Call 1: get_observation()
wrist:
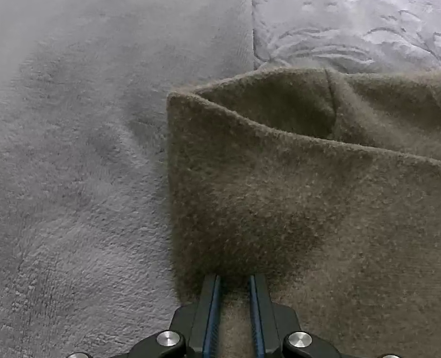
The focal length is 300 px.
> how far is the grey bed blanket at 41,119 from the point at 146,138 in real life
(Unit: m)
Estimated: 0.054 metres.
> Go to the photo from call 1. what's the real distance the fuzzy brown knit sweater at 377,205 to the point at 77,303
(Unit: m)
Roughly 0.134 metres.
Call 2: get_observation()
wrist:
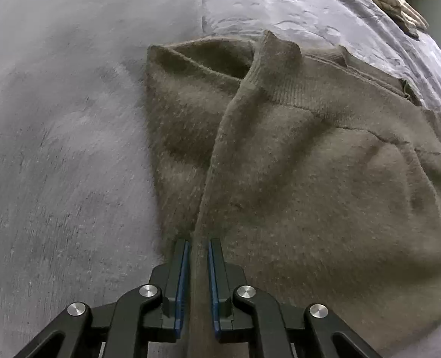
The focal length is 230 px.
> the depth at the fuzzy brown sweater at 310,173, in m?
0.152 metres from the camera.
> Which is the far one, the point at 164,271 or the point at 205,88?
I think the point at 205,88.
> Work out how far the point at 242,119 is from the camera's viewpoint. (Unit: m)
About 0.153 metres from the camera.
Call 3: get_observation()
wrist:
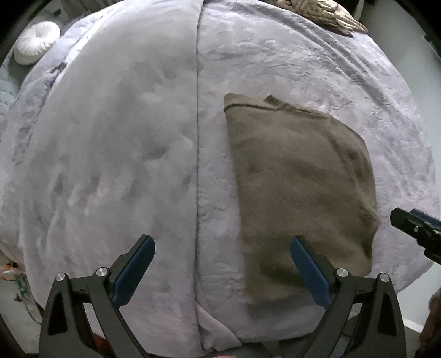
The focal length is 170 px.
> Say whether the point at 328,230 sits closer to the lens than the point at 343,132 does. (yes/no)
yes
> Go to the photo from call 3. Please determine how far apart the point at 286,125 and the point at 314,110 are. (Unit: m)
I get 0.069 metres.
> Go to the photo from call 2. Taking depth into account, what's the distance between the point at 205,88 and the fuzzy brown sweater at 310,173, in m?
Close to 0.096 metres.
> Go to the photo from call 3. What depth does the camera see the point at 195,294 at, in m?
The camera is 0.205 metres from the point at 195,294.
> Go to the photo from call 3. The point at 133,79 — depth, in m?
Roughly 0.234 metres.
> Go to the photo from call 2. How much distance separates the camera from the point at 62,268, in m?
The camera is 0.122 metres from the point at 62,268.
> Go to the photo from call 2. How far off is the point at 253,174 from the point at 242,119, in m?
That's roughly 0.038 metres.
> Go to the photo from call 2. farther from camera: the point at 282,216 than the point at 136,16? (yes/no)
no
